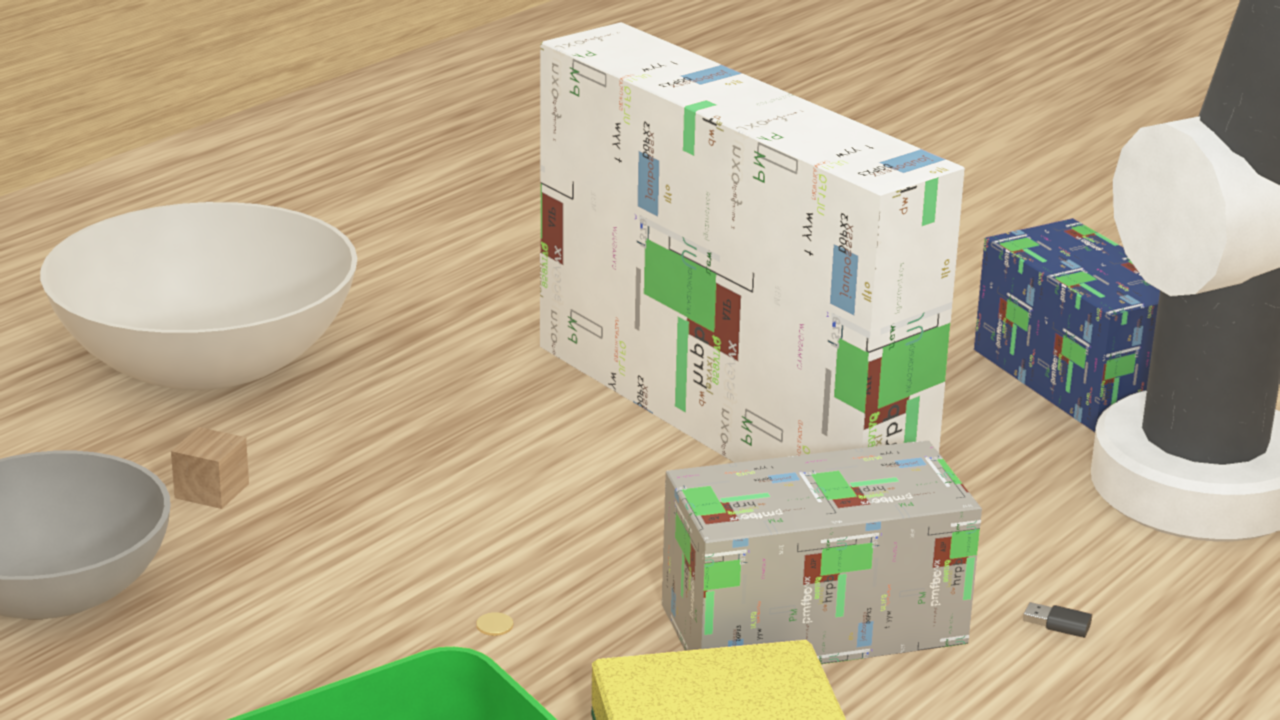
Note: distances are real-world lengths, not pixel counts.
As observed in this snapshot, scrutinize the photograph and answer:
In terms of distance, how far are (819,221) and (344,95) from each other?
70.3cm

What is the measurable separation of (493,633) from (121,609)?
0.609 ft

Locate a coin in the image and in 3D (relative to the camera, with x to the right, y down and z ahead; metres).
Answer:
(494,624), at (-0.071, 0.130, 1.146)

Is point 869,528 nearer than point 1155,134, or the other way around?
point 869,528

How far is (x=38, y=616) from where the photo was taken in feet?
3.69

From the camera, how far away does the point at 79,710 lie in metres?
1.08

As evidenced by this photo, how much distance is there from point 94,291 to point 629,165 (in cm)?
34.7

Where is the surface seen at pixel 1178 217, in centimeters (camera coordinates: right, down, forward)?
(27.1, -7.2, 117.7)

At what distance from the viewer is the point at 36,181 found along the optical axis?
340.5 centimetres

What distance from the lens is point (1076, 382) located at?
134.3cm

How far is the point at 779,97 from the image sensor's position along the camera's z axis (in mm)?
1259

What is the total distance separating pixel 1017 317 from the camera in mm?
1381

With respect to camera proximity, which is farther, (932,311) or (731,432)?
(731,432)

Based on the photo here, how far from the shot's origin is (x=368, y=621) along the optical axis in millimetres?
1150

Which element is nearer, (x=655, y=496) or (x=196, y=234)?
(x=655, y=496)

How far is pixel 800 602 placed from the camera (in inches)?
43.47

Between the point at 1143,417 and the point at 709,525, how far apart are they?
0.999 ft

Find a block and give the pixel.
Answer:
[210, 467]

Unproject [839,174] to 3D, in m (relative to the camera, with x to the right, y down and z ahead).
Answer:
(0.099, -0.092, 1.164)
